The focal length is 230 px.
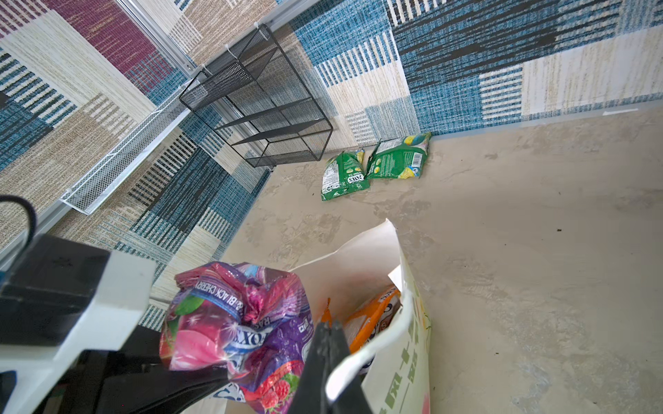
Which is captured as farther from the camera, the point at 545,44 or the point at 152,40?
the point at 152,40

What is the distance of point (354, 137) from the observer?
744 millimetres

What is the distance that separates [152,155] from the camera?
70.8 centimetres

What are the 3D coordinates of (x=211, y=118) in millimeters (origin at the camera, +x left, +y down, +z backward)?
(415, -286, -830)

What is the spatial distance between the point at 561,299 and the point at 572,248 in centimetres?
7.6

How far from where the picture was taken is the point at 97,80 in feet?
2.011

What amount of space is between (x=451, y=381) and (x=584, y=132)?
457 millimetres

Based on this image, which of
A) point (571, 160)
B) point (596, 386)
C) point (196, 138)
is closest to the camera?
point (596, 386)

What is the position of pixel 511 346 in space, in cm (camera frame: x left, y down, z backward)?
(-24.3, 17.5, -30.7)

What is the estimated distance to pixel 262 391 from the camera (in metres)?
0.142

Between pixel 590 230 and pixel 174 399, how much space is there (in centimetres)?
51.7

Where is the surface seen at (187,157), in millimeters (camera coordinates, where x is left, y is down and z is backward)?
(472, -148, -785)

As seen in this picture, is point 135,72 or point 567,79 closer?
point 567,79

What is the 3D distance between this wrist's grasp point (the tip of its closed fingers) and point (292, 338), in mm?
69

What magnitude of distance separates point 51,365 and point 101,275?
3.6cm

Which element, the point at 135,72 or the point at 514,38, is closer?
the point at 514,38

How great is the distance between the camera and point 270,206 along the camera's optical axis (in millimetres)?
817

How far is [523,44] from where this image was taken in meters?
0.417

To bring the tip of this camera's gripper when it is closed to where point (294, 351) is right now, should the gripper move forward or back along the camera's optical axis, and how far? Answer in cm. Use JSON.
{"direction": "forward", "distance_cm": 5.6}

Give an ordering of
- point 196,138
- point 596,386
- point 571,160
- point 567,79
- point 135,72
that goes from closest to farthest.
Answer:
1. point 596,386
2. point 571,160
3. point 567,79
4. point 135,72
5. point 196,138

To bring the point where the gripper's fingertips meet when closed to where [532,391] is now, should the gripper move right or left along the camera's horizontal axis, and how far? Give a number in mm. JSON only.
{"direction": "right", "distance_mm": 245}

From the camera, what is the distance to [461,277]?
383mm

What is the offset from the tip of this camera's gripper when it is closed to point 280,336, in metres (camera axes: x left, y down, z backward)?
(0.029, 0.029, -0.055)

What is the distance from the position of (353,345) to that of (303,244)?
420mm

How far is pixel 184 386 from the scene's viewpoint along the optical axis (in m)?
0.151

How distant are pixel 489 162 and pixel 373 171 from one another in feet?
0.806

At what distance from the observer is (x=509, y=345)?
309 mm
